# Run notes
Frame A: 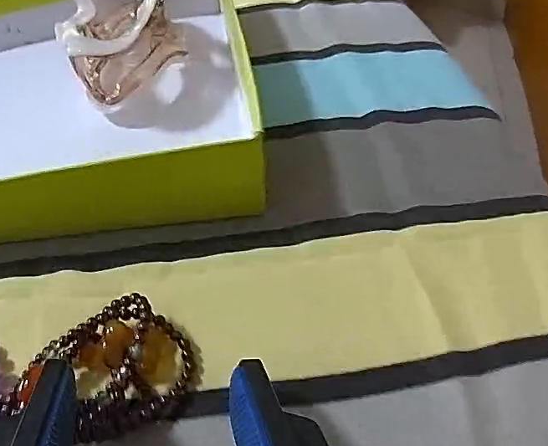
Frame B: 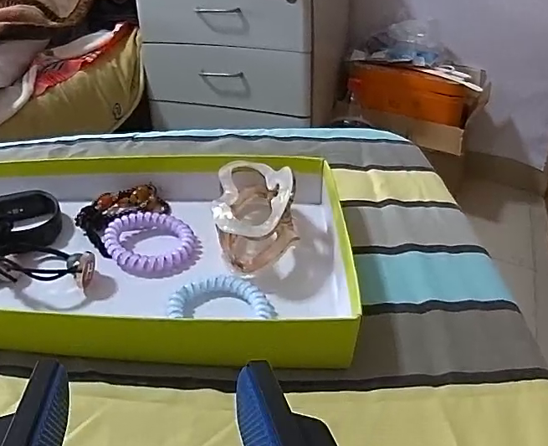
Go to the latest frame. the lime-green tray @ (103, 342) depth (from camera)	223 mm.
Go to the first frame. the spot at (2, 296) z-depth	148 mm.
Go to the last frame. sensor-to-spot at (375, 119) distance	1191 mm.
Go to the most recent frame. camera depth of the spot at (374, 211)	349 mm.
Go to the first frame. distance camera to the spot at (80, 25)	185 mm.
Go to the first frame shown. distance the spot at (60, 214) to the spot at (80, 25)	84 mm.
